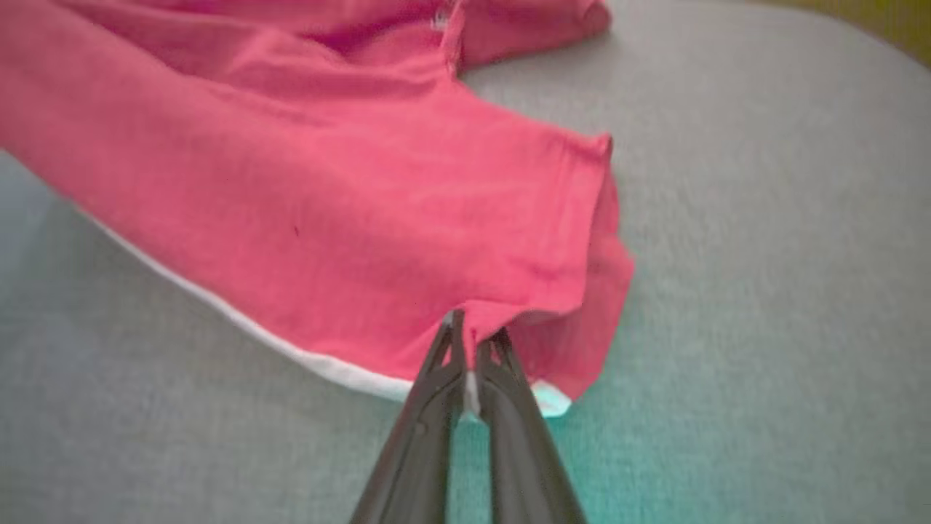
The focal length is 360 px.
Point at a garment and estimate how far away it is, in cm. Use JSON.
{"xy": [328, 204], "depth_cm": 13.6}
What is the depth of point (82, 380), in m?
0.14
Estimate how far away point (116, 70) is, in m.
0.14
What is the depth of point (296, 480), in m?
0.12
